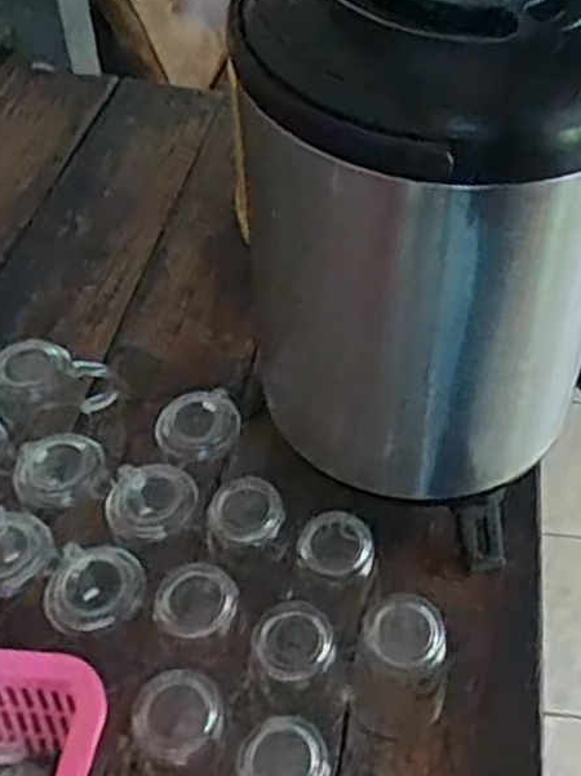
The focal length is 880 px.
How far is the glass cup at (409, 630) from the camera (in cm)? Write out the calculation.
Endpoints: (361, 635), (447, 635)
Actual size ≈ 5.8 cm
Apparent size = 447 − 361 = 86 px
Distance from the camera = focal length × actual size / apparent size = 880 × 5.8 / 86 = 59.3 cm
